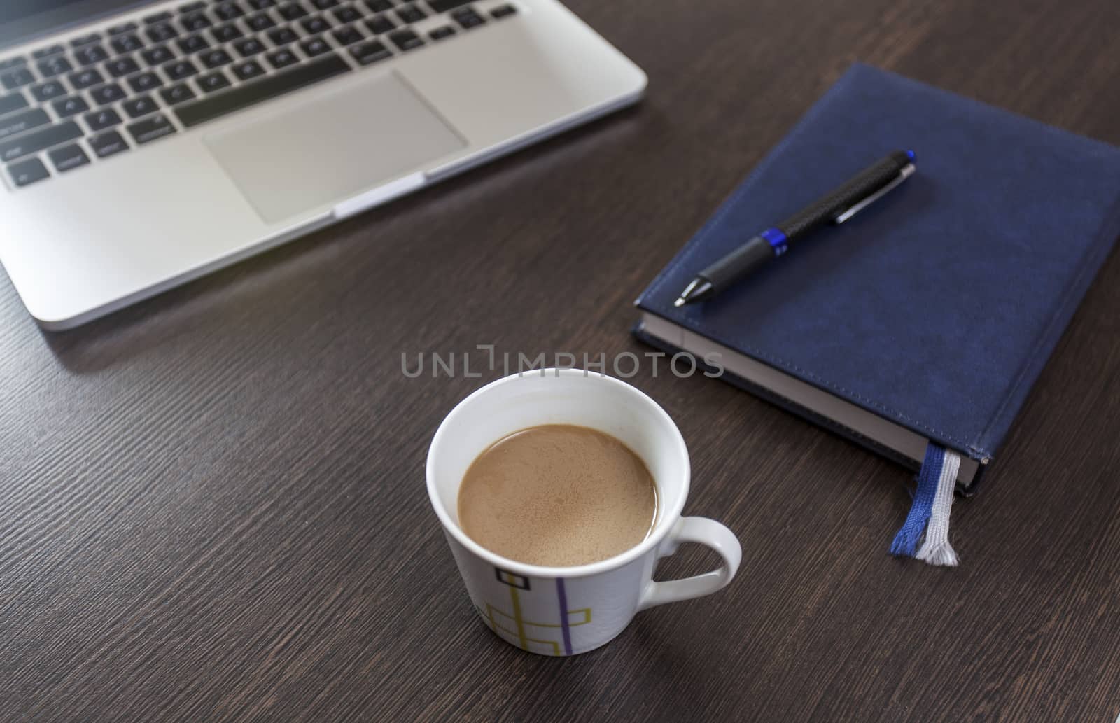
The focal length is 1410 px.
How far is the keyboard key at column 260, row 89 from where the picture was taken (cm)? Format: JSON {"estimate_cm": 65.3}
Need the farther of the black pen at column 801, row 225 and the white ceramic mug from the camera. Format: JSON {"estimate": "black pen"}
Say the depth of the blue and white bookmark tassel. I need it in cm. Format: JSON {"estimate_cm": 50.9}
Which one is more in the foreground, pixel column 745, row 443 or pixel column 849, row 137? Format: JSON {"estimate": "pixel column 745, row 443"}
